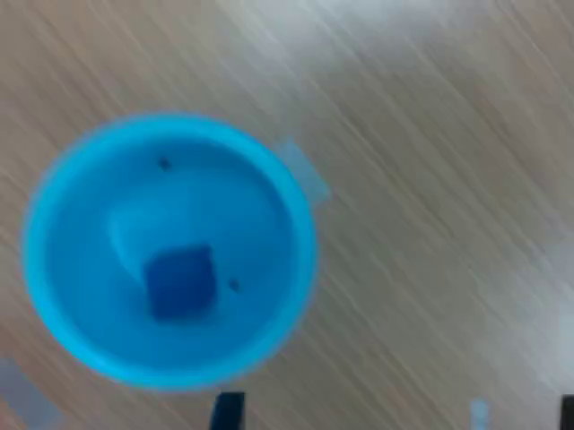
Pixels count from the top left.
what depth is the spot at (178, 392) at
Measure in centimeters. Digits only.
28
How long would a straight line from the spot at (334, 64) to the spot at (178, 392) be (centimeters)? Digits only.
18
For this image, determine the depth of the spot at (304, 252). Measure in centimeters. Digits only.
19
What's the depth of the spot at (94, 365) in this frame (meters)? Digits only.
0.20
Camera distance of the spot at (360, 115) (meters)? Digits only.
0.25
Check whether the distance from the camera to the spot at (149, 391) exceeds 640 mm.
no
